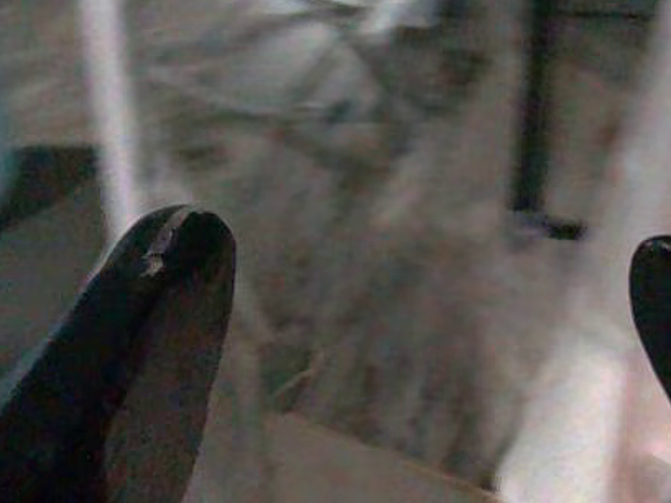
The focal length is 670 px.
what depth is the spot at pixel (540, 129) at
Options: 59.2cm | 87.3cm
87.3cm
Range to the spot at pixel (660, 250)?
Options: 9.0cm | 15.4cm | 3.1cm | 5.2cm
9.0cm
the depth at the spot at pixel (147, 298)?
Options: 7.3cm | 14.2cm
7.3cm
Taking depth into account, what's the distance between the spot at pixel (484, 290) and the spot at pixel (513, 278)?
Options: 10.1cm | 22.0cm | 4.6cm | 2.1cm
4.6cm
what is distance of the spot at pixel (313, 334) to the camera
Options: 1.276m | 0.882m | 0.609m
0.882m
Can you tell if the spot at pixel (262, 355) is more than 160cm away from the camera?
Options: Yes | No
No
